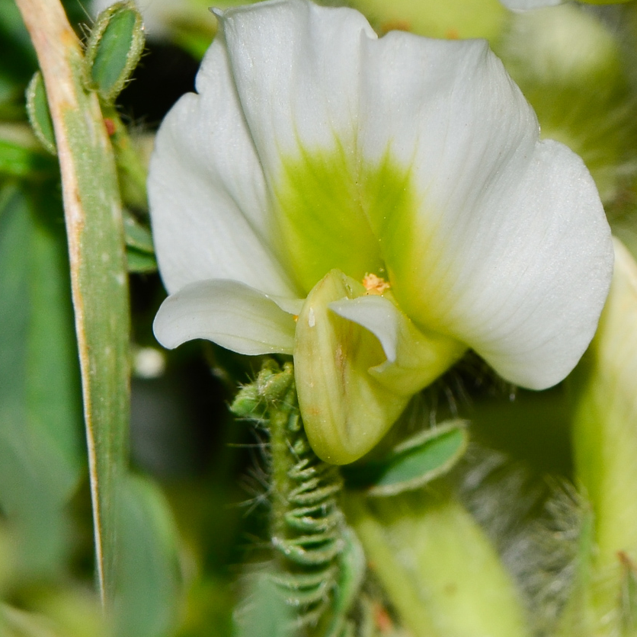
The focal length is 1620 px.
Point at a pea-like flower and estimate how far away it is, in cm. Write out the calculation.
Location: (369, 215)
Edges: (164, 120), (594, 324)
Apparent size = sqrt((594 - 164)^2 + (324 - 120)^2) = 476 px
True size ≈ 2.1 cm
Distance from the camera = focal length * true size / apparent size = 1620 * 2.1 / 476 = 7.1 cm
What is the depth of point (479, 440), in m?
0.102
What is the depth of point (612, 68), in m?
0.099
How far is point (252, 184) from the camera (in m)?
0.075
